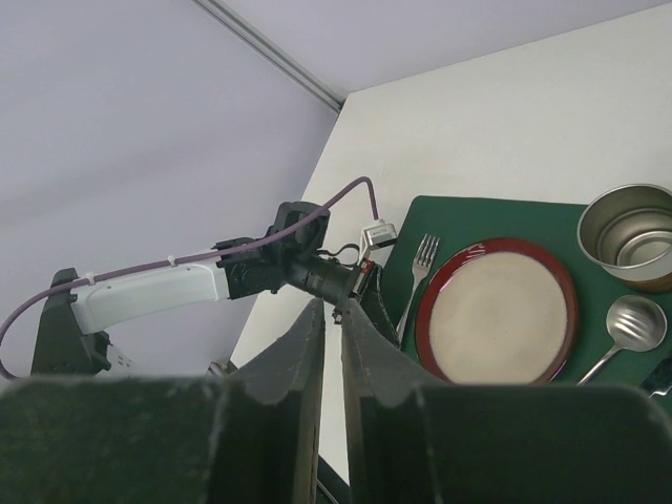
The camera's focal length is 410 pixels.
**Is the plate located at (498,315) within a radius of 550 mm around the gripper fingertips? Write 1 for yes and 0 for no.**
1

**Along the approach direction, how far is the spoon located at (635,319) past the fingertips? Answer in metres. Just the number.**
0.103

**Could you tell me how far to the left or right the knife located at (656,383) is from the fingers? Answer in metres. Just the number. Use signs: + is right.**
0.274

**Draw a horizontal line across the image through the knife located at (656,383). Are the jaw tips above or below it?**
above

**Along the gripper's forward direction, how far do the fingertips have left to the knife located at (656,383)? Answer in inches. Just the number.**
2.2

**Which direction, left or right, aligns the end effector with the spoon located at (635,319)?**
right

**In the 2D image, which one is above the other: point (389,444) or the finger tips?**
the finger tips

